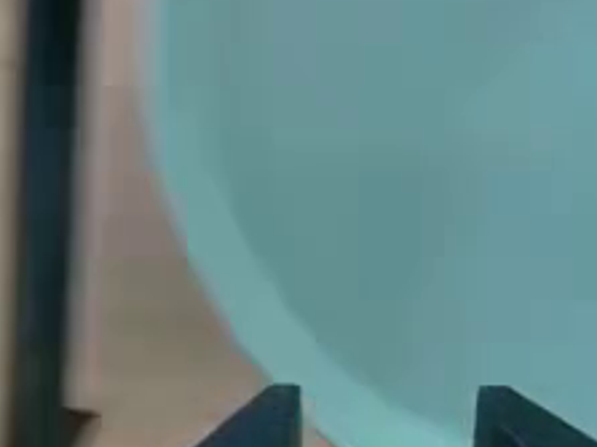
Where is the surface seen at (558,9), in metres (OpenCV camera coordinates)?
(0.059, -0.048, 0.197)

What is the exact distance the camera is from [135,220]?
0.336 metres

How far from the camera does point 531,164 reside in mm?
197

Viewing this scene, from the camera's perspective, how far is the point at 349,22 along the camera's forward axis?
189 mm

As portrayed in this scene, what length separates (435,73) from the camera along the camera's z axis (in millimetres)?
193

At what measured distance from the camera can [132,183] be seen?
1.098 feet

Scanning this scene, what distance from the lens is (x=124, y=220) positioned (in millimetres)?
335

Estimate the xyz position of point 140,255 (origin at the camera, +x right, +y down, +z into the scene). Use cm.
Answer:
(-6.1, 1.3, 33.7)

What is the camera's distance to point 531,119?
7.75 inches

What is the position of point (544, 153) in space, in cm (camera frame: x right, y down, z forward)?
(5.6, -1.6, 19.7)

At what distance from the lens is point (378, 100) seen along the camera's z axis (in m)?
0.191

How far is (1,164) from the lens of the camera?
326 millimetres
